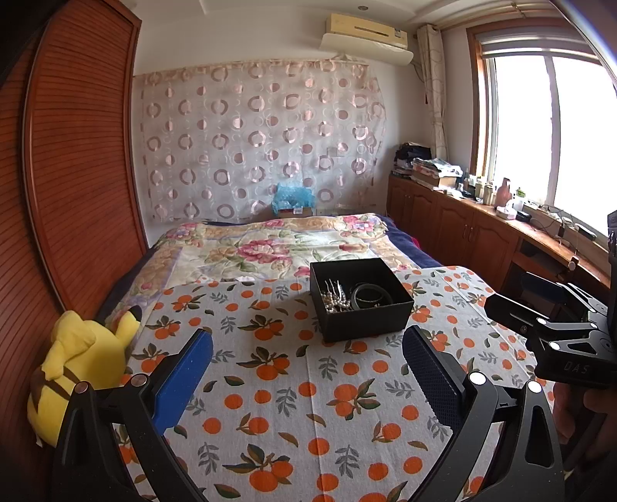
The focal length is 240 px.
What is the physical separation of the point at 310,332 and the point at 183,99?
2.164m

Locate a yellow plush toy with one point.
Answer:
[81,359]

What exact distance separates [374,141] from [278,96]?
972 mm

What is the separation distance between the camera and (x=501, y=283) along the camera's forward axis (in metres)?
1.071

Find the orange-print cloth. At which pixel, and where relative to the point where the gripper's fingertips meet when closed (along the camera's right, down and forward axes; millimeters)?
(289, 406), offset (-20, 124, 99)

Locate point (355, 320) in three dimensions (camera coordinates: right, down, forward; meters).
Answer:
(0.062, 0.074, 0.297)

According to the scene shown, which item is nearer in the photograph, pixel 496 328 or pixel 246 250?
pixel 496 328

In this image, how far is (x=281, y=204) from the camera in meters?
2.053

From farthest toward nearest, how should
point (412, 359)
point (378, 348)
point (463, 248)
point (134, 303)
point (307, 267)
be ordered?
point (463, 248)
point (307, 267)
point (134, 303)
point (378, 348)
point (412, 359)

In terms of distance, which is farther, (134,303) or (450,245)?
(450,245)

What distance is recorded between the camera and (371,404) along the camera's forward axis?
23.0 centimetres

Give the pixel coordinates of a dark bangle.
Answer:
(372, 295)

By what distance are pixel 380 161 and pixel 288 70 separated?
1232 millimetres

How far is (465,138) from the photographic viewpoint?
4.996 ft

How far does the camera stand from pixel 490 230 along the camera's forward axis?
1134 mm

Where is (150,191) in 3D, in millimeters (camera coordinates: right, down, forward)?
(-1457, -661, 1769)

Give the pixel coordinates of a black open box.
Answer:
(401,299)

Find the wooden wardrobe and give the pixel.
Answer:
(77, 155)

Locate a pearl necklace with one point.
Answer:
[334, 302]

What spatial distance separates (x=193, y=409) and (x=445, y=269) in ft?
1.783

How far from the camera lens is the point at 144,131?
149.2 cm

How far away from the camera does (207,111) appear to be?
158.6 centimetres

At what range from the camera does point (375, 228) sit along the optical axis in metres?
1.439
